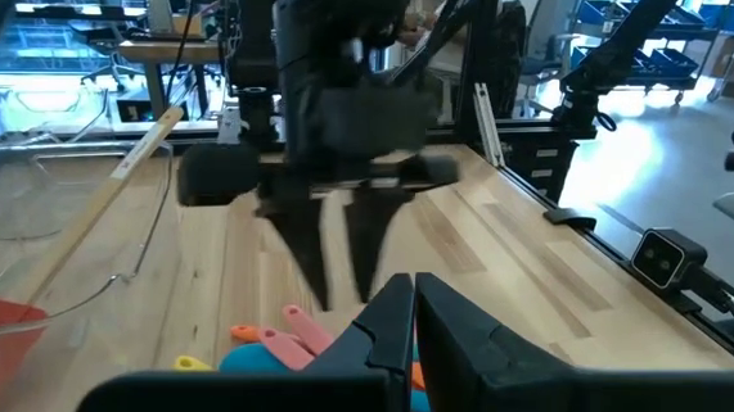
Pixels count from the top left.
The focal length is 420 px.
Tell me which of the spot at x=188, y=135 and the spot at x=88, y=229 is more distant from the lens.
The spot at x=188, y=135
distance camera the spot at x=654, y=157
Approx. 299 centimetres
Could you estimate how far the spot at x=40, y=63 is from the camera?
Approx. 368 centimetres
